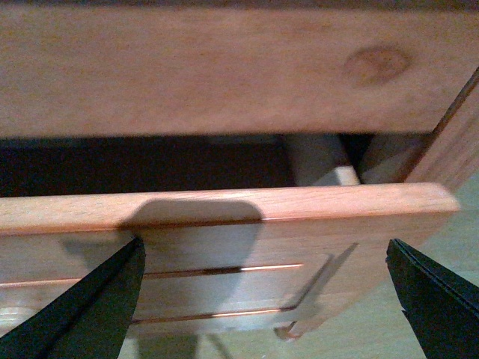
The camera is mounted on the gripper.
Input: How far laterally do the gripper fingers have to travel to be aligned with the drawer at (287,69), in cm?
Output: right 0.7
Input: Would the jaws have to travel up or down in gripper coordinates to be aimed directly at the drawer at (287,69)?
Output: up
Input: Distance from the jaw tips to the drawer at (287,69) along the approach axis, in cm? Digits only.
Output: 2.2
